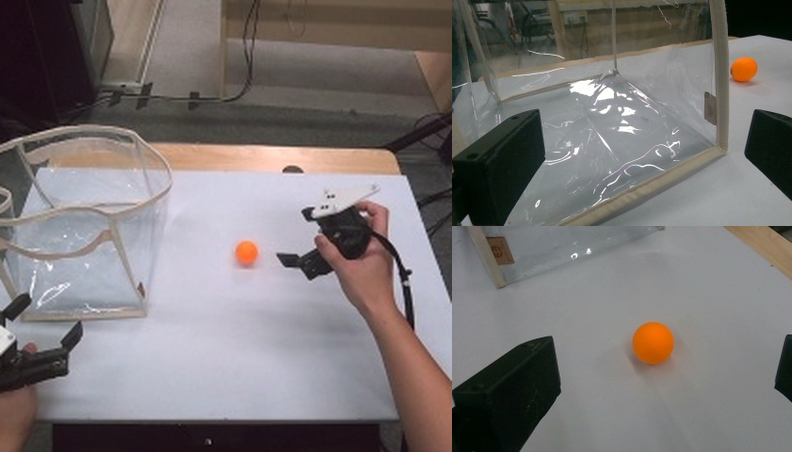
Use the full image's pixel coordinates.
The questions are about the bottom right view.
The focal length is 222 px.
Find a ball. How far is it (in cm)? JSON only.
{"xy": [654, 342], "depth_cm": 19.6}
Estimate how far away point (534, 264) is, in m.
0.295
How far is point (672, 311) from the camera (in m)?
0.259
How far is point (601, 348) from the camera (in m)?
0.230
